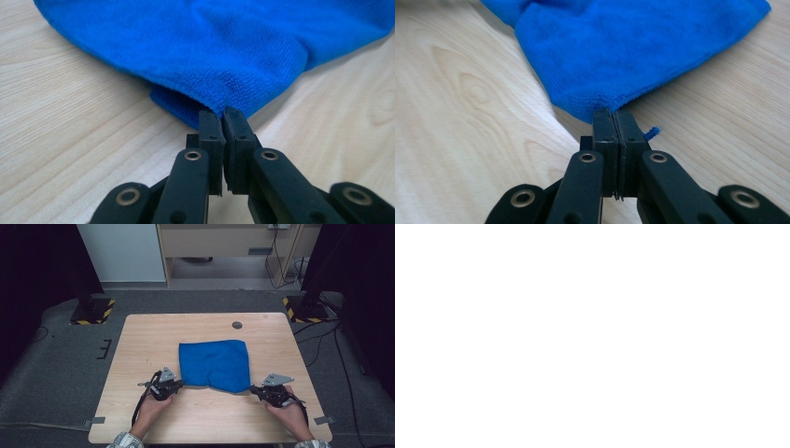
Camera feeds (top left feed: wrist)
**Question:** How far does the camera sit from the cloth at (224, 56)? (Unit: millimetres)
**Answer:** ~159 mm

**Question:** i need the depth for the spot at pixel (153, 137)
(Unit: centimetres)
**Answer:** ~13.2 cm

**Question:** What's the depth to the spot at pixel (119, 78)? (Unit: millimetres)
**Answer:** ~157 mm

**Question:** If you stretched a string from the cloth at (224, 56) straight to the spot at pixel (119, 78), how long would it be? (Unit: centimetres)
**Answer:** ~8.3 cm

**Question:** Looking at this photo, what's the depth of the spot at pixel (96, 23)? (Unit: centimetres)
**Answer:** ~17.8 cm

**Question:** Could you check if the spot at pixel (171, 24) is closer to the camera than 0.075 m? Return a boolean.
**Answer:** false

